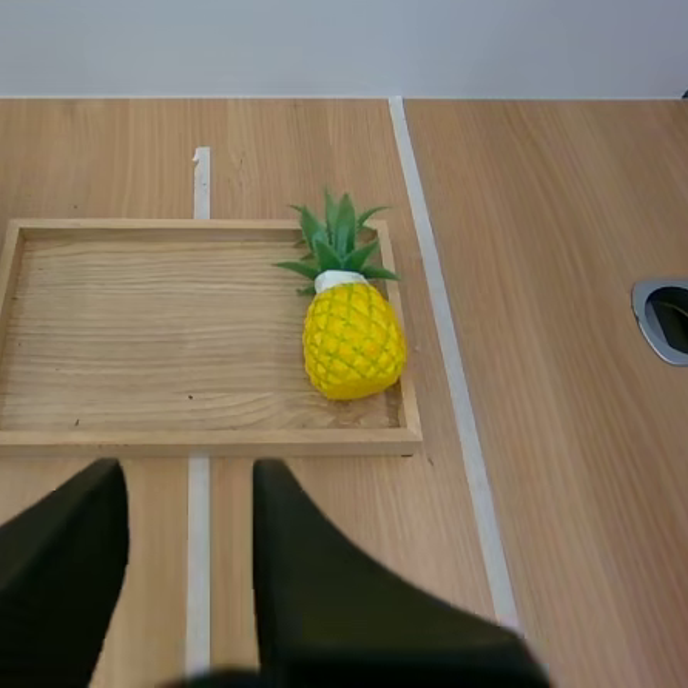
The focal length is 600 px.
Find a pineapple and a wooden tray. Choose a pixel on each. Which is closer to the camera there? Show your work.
Pineapple: at (354, 337), depth ≈ 32.4 cm
Wooden tray: at (141, 337), depth ≈ 38.3 cm
Depths: 32.4 < 38.3
Closer to the camera: pineapple
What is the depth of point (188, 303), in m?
0.40
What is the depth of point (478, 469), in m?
0.36
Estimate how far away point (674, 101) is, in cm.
52.1
